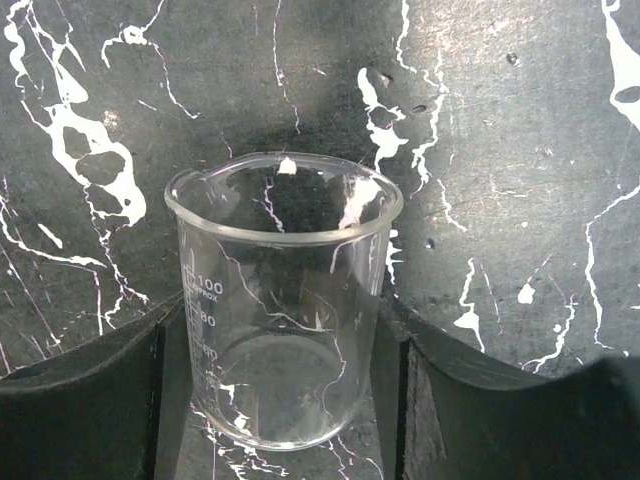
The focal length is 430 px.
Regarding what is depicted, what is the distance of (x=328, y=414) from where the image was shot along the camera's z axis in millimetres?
125

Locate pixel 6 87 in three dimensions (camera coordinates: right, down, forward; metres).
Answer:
(-0.098, -0.048, 0.132)

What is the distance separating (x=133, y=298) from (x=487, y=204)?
12.9 cm

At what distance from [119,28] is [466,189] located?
0.369 feet

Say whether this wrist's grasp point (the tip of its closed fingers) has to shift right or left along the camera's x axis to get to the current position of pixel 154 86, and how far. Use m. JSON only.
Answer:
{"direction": "left", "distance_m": 0.037}

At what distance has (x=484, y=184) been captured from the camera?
0.133 metres

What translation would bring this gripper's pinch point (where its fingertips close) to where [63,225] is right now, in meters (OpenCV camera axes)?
(-0.078, -0.024, 0.001)

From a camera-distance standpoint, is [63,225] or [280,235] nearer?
[280,235]

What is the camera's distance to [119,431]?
7.5 cm

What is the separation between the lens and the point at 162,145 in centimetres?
13.6

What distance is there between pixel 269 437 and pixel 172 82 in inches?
4.24

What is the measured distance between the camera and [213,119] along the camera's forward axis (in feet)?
0.430

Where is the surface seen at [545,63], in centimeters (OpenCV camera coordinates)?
(6.1, -4.8, 11.8)

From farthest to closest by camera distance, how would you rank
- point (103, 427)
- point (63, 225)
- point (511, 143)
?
point (63, 225) > point (511, 143) > point (103, 427)

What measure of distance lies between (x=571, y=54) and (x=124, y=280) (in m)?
0.159

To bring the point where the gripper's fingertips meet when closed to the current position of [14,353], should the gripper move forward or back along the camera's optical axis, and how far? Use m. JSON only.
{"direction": "forward", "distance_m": 0.029}

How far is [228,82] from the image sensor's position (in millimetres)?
126

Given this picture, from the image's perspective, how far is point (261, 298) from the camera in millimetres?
108

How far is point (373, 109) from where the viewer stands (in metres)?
0.127

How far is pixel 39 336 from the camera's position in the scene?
0.565 ft

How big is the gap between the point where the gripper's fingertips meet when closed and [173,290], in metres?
0.042

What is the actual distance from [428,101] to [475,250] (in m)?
0.050

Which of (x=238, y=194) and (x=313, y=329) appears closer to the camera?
(x=313, y=329)

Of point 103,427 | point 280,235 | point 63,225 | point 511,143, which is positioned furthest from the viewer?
point 63,225

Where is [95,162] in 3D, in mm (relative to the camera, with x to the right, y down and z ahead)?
(-74, -25, 140)

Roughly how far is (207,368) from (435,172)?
0.290ft
